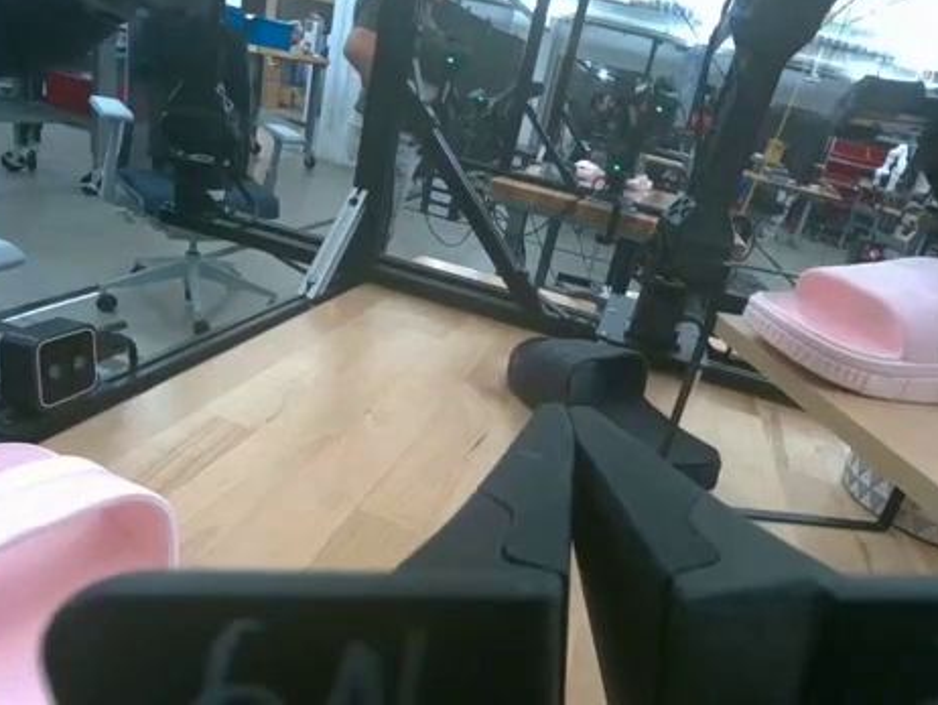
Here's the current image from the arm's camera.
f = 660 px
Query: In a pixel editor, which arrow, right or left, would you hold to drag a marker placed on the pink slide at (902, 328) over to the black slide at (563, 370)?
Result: left
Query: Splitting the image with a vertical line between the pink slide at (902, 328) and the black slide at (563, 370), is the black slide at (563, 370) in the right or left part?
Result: left
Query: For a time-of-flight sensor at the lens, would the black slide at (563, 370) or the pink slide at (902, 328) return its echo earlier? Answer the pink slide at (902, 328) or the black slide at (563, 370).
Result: the pink slide
